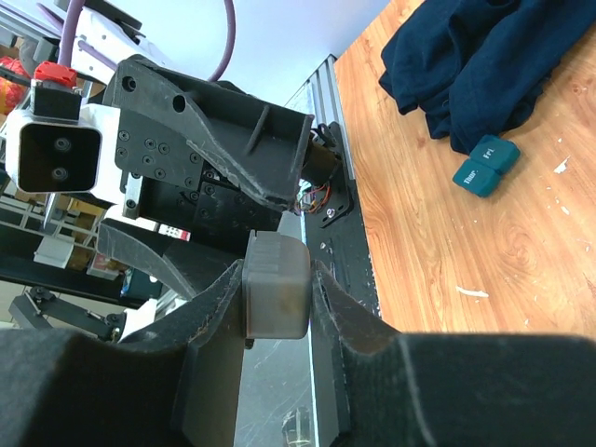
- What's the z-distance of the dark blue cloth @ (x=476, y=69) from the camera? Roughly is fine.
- 36 centimeters
